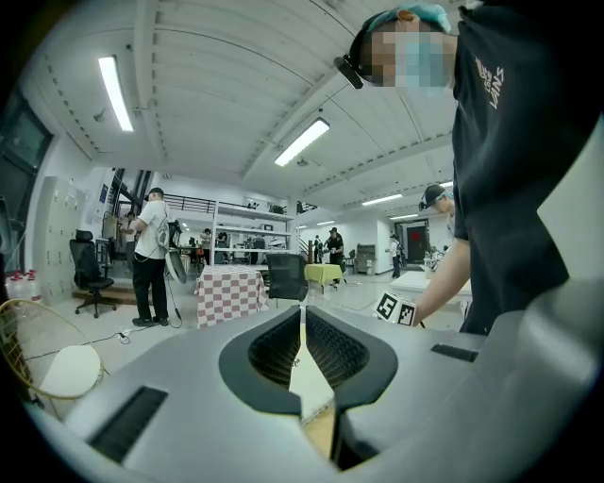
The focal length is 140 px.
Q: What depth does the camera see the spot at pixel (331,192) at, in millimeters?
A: About 4328 millimeters.
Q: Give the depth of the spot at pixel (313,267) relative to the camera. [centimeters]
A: About 335.3 centimeters.
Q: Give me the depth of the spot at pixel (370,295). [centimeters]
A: About 290.8 centimeters.
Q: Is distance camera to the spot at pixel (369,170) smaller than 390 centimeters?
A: Yes.
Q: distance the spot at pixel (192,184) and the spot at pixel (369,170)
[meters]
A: About 7.906 meters.
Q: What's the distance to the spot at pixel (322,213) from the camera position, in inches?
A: About 217.4 inches.
